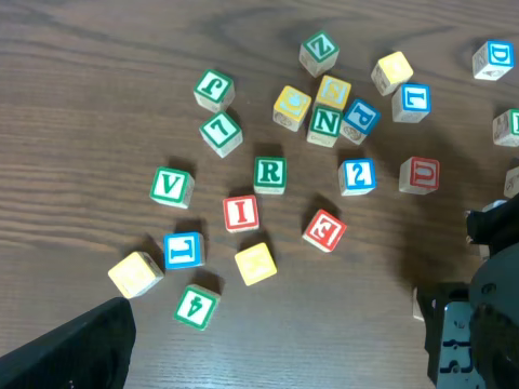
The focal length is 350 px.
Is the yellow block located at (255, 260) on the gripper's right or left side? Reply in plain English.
From the hand's current position, the yellow block located at (255, 260) is to the left.
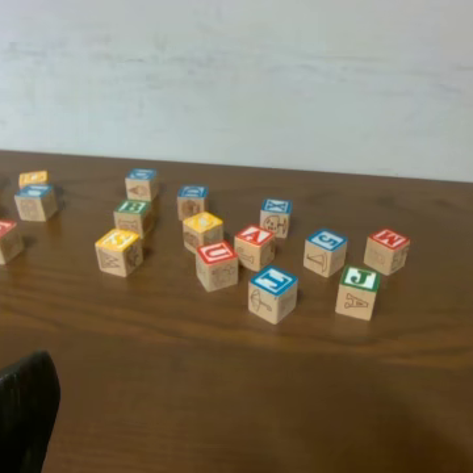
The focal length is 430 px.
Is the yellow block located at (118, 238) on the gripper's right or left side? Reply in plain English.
From the hand's current position, the yellow block located at (118, 238) is to the left.
